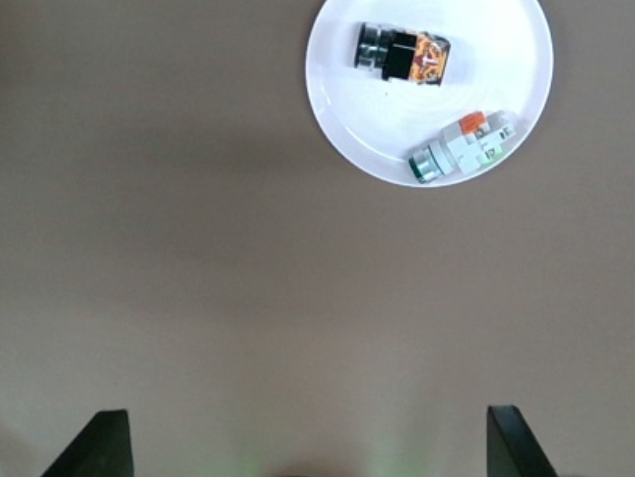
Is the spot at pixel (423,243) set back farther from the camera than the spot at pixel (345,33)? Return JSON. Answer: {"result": true}
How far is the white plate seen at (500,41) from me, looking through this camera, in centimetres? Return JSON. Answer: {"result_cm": 44.1}
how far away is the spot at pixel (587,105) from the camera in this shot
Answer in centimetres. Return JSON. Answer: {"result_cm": 45.7}
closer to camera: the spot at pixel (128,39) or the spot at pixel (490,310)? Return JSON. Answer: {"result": "spot at pixel (128,39)"}
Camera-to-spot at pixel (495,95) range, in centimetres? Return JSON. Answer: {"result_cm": 46.0}
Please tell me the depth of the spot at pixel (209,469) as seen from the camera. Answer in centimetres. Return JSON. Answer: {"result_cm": 68.6}
